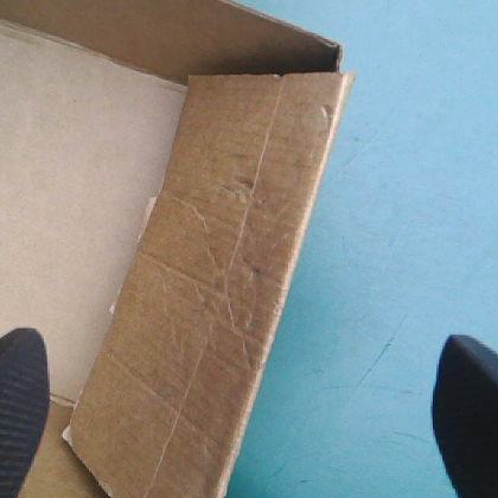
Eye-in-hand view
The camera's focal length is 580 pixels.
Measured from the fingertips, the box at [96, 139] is 210 mm away.
